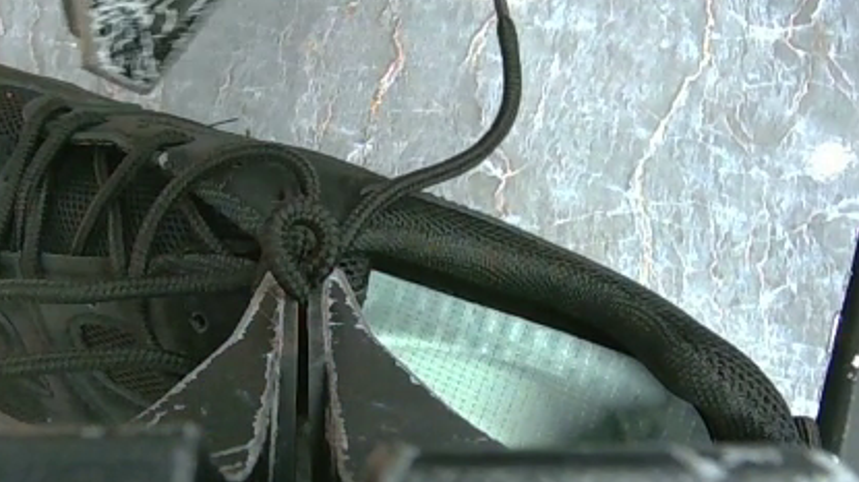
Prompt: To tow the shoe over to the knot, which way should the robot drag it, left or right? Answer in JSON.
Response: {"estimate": "right"}

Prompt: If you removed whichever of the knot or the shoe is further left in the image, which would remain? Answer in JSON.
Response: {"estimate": "the knot"}

